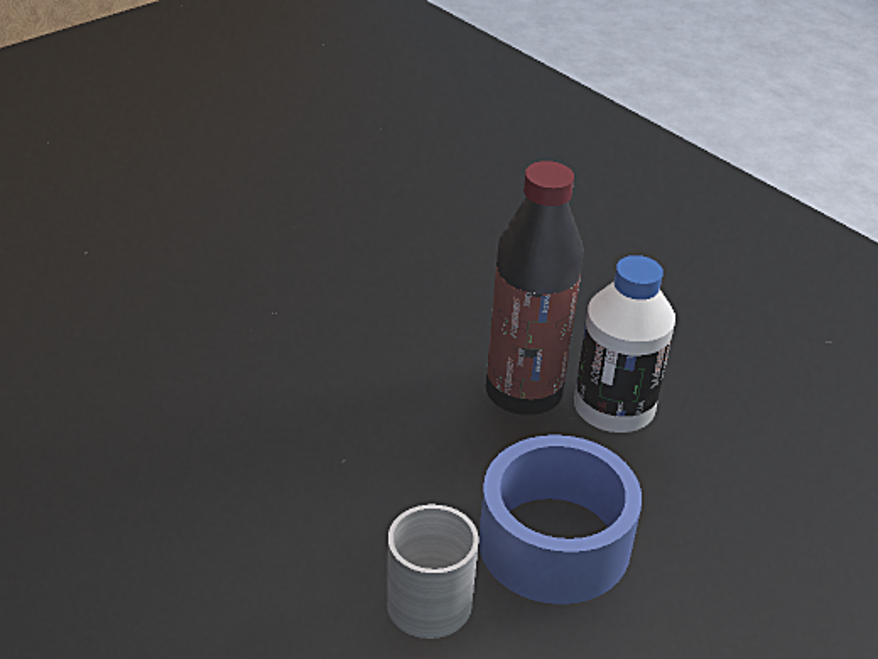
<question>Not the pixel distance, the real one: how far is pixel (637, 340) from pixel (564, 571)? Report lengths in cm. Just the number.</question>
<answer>16.7</answer>
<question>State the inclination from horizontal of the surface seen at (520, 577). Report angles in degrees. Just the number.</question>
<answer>90</answer>
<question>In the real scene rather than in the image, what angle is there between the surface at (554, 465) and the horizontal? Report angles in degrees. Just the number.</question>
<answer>90</answer>
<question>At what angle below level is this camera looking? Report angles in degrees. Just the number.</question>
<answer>39</answer>
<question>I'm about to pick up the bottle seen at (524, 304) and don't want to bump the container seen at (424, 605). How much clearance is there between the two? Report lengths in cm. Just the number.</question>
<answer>15.1</answer>
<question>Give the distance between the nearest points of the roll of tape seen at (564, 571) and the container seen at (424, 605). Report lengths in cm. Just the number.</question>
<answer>1.9</answer>
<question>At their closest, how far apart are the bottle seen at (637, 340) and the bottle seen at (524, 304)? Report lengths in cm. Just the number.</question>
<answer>0.8</answer>
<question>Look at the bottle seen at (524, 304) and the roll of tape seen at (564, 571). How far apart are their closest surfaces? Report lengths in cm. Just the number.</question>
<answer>6.9</answer>
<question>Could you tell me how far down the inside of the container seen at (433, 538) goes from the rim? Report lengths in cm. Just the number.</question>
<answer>5.6</answer>
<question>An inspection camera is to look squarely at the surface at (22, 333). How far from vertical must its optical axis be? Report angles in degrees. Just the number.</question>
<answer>0</answer>
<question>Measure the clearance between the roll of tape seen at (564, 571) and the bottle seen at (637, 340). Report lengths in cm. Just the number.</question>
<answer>6.4</answer>
